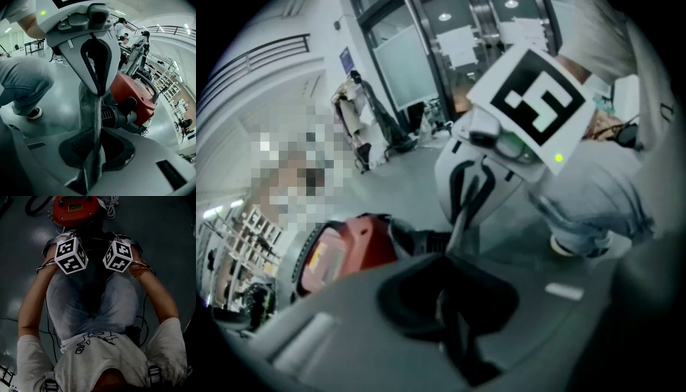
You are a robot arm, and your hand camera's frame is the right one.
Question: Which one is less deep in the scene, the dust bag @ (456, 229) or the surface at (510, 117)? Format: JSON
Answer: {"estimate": "surface at (510, 117)"}

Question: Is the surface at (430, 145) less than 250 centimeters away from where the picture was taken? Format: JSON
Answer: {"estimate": true}

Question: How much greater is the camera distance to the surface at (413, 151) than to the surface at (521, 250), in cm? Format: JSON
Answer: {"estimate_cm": 118.9}

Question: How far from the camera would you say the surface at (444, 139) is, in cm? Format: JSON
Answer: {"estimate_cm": 146.2}

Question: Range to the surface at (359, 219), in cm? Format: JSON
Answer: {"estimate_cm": 17.2}

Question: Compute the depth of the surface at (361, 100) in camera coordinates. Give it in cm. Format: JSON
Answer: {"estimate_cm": 125.7}

